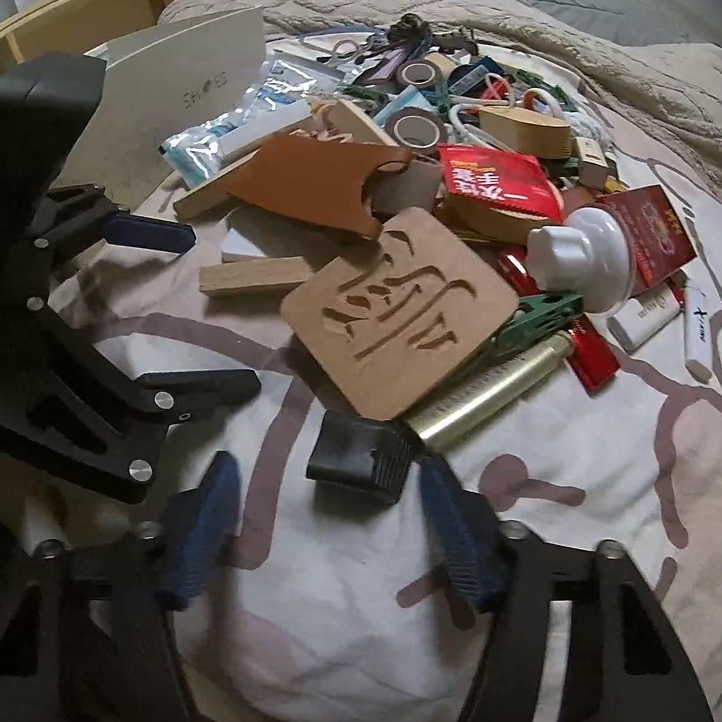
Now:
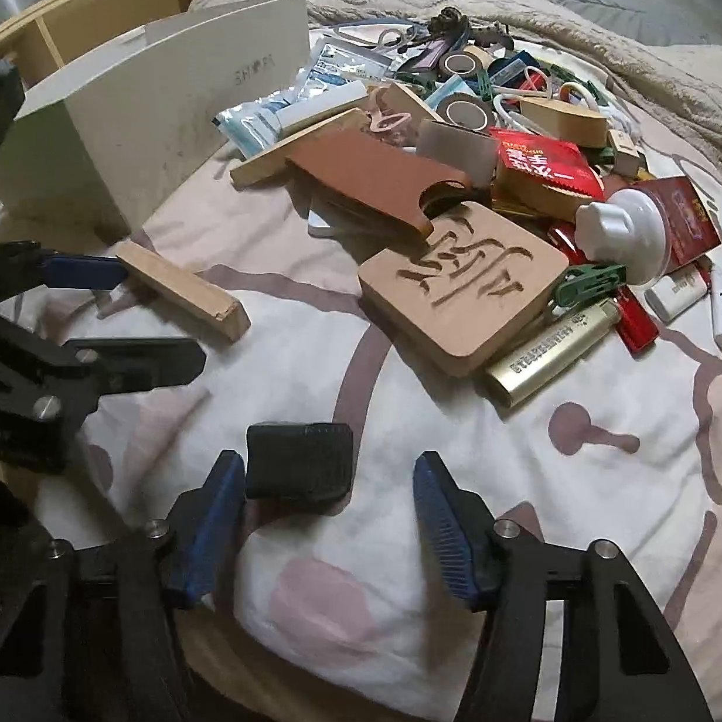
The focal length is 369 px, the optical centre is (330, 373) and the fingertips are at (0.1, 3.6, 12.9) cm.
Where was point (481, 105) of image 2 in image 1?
[434, 119]
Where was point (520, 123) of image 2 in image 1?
[477, 136]
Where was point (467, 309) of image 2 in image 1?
[393, 364]
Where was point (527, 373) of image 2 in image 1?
[451, 418]
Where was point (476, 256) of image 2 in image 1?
[411, 291]
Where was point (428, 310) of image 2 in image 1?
[350, 364]
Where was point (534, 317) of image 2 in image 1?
[470, 362]
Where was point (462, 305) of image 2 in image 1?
[387, 359]
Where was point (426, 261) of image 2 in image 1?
[354, 296]
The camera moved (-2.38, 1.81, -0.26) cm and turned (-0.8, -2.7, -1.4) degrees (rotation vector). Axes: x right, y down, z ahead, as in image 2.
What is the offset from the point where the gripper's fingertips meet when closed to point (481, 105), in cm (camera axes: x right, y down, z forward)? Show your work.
Same point in image 1: (434, 119)
Lens distortion: too large to triangulate
Depth by eye ≈ 18.4 cm
Right of the camera ≈ 10.2 cm
Down from the camera ≈ -18.1 cm
From the fingertips = (right, down, depth) − fingertips = (10.2, -18.1, 18.4) − (0.1, 3.6, 12.9) = (10.1, -21.7, 5.5) cm
Is that point where the fingertips would close? no
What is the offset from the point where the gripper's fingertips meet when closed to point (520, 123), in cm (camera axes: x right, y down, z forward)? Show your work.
Same point in image 1: (477, 136)
Lens distortion: too large to triangulate
Depth by eye ≈ 18.6 cm
Right of the camera ≈ 13.2 cm
Down from the camera ≈ -17.4 cm
From the fingertips = (right, down, depth) − fingertips = (13.2, -17.4, 18.6) − (0.1, 3.6, 12.9) = (13.1, -21.0, 5.7) cm
Is that point where the fingertips would close? no
